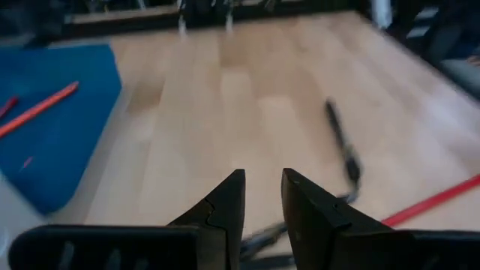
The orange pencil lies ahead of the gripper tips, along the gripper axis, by 27.8cm.
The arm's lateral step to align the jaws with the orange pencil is 28.9cm left.
